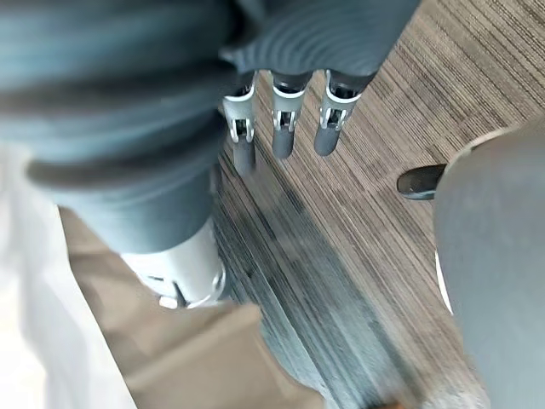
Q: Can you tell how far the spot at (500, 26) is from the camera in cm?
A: 44.3
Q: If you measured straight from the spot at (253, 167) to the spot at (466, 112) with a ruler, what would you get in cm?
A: 51.5
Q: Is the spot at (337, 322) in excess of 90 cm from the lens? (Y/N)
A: N
